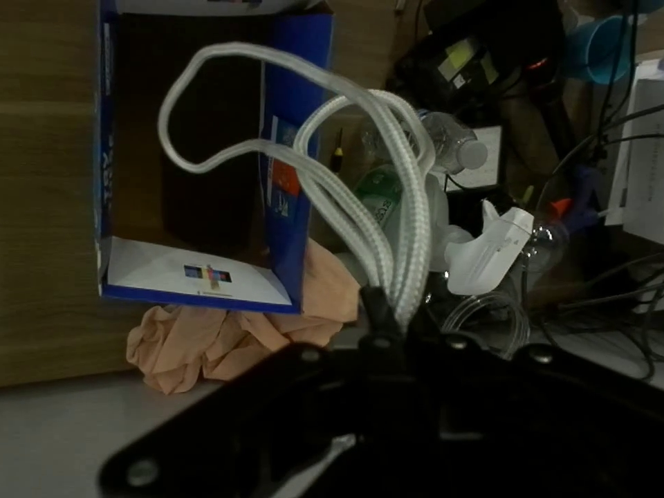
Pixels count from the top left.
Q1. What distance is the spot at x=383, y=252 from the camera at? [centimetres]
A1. 17.7

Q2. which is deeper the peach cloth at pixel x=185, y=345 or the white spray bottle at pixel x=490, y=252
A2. peach cloth

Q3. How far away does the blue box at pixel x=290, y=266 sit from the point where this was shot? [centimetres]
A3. 44.4

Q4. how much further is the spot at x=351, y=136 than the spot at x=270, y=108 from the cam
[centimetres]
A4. 21.9

